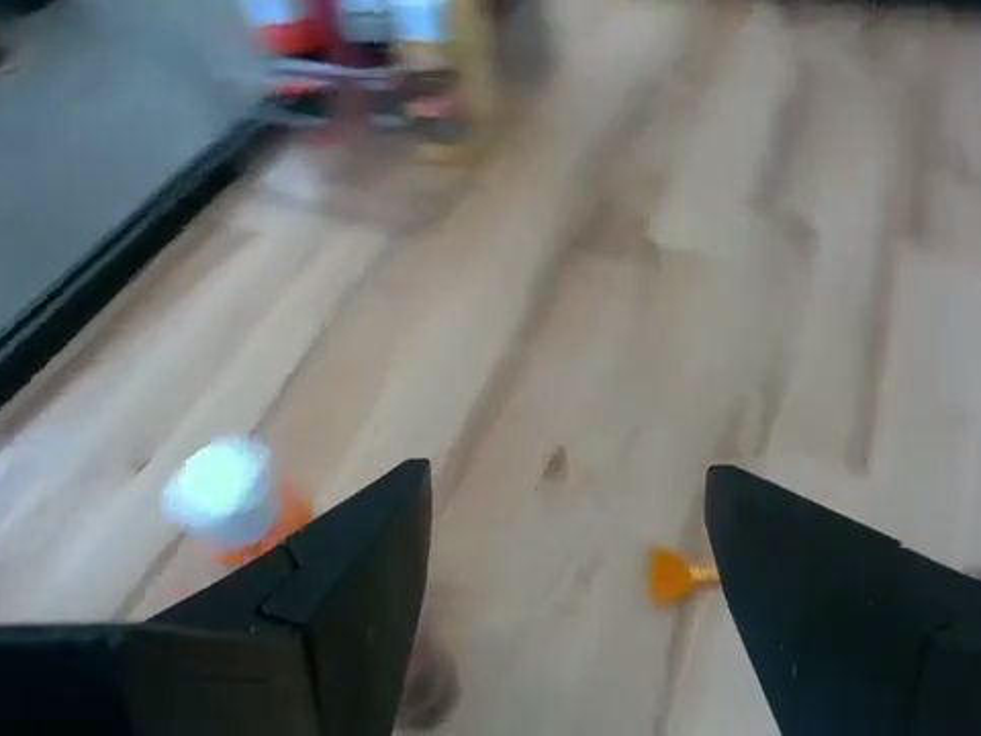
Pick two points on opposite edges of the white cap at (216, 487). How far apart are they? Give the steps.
Real span: about 3.0 cm
Edges: (208, 444), (228, 545)
Span in pixels = sqrt((228 - 208)^2 + (545 - 444)^2) = 103 px
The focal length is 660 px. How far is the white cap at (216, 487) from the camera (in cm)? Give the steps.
Depth = focal length * real span / span in pixels = 660 * 3.0 / 103 = 19.2 cm
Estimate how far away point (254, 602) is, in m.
0.062
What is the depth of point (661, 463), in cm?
29.4
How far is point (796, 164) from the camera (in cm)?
41.2
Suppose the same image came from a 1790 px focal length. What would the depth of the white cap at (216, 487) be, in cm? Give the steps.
Depth = focal length * real span / span in pixels = 1790 * 3.0 / 103 = 52.1 cm
